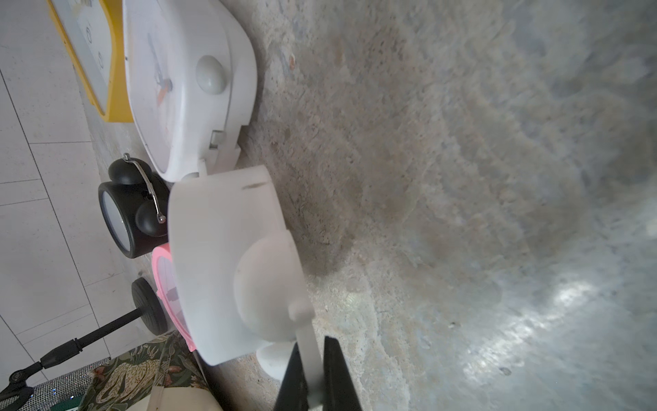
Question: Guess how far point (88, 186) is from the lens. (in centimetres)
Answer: 45.1 cm

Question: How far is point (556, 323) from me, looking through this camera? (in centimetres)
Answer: 8.6 cm

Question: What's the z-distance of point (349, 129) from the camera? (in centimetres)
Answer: 11.5 cm

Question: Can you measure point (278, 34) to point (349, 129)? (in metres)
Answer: 0.064 m

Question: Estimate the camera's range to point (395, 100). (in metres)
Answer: 0.099 m

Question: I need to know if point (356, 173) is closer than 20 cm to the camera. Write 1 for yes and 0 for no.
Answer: 1

